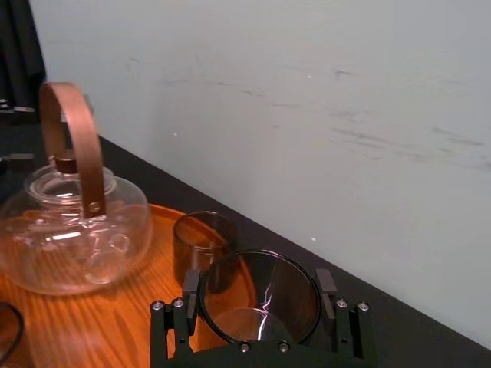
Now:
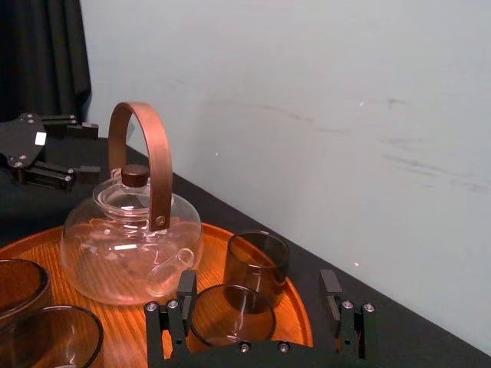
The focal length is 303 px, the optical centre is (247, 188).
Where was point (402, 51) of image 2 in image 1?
[345, 19]
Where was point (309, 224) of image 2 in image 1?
[267, 201]
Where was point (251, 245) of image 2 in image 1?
[204, 225]
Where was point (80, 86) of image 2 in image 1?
[33, 67]
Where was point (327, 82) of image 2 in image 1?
[275, 54]
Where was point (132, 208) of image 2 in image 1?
[70, 195]
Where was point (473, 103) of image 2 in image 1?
[413, 72]
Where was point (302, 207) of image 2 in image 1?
[260, 185]
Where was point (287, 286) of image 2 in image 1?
[240, 265]
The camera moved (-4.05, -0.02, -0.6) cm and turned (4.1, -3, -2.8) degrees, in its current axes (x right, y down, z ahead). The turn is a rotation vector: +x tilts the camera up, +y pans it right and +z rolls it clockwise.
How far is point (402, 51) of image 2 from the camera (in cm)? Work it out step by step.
Same point in image 1: (345, 19)
Lens distortion: small
Without the rotation = (345, 19) rotated by (-4.1, 3, 2.8) degrees = (366, 49)
Parallax in x = 366 − 402 = -36 px
Pixels from centre = 366 − 247 = 119 px
Depth = (focal length × move right − pixels from centre × move ahead) / parallax = (303 × (-4.05) − 119 × (-0.6)) / (-36) = (-1227.15 − (-71.4)) / (-36) = -1155.75 / (-36) = 32.1 cm
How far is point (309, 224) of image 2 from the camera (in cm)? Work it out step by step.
Same point in image 1: (267, 201)
Lens distortion: small
Without the rotation = (267, 201) rotated by (-4.1, 3, 2.8) degrees = (282, 224)
Parallax in x = 282 − 309 = -27 px
Pixels from centre = 282 − 247 = 35 px
Depth = (focal length × move right − pixels from centre × move ahead) / parallax = (303 × (-4.05) − 35 × (-0.6)) / (-27) = (-1227.15 − (-21)) / (-27) = -1206.15 / (-27) = 44.7 cm
